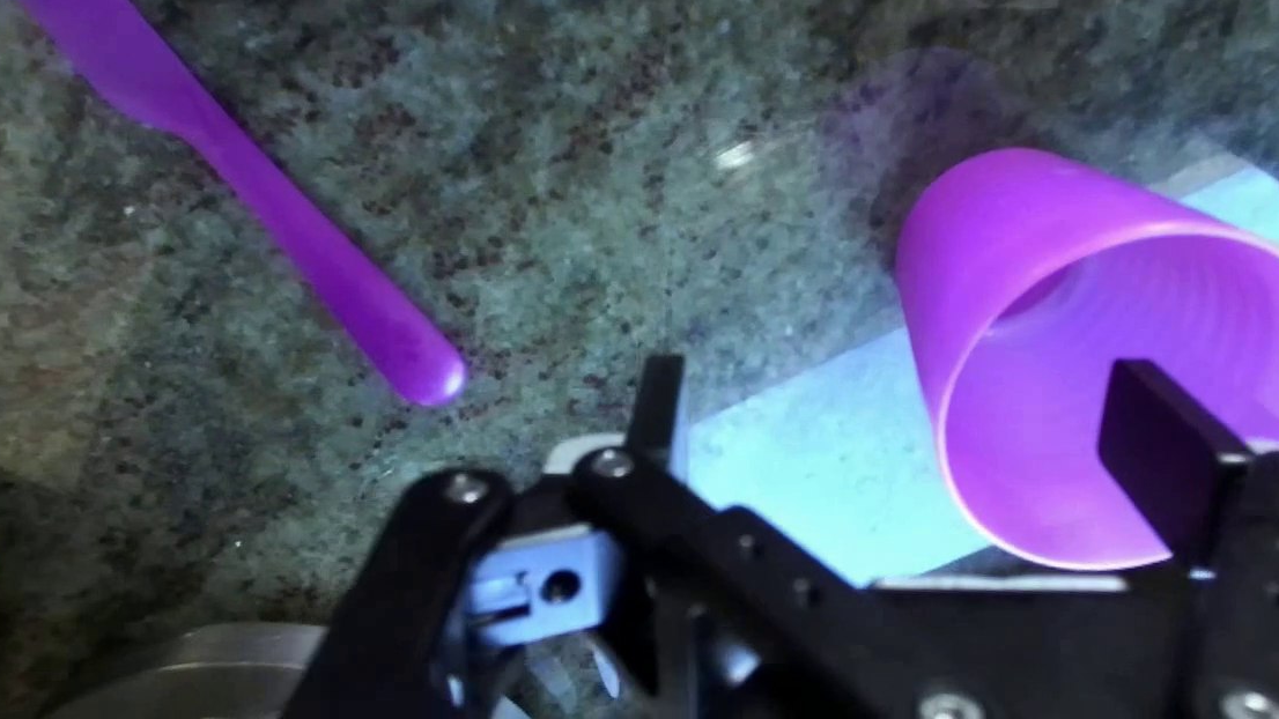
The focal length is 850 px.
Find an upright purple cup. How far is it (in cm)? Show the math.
Location: (993, 257)
Edges: (1023, 558), (1167, 198)
Apparent span = √((1167 - 1023)² + (558 - 198)²) = 388 px
Physical span ≈ 7.7 cm
Distance = focal length × physical span / apparent span = 850 × 7.7 / 388 = 16.9 cm
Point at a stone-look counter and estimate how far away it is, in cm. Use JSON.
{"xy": [634, 118], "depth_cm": 21.4}
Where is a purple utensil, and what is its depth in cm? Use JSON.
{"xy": [278, 206], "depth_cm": 21.7}
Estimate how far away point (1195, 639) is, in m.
0.078
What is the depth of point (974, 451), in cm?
19.4
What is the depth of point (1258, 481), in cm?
11.5
